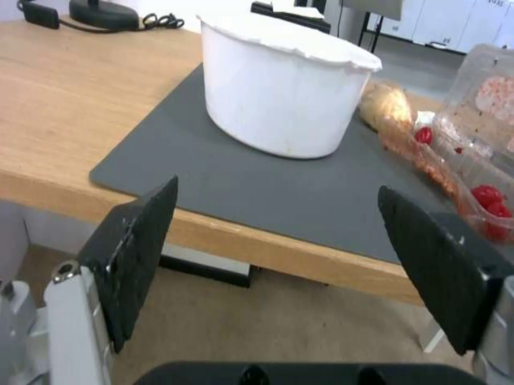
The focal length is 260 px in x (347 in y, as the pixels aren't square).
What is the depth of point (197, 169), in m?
0.256
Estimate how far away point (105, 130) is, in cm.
28.1
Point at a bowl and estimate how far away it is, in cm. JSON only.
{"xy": [279, 90], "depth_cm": 26.3}
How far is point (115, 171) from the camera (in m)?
0.229
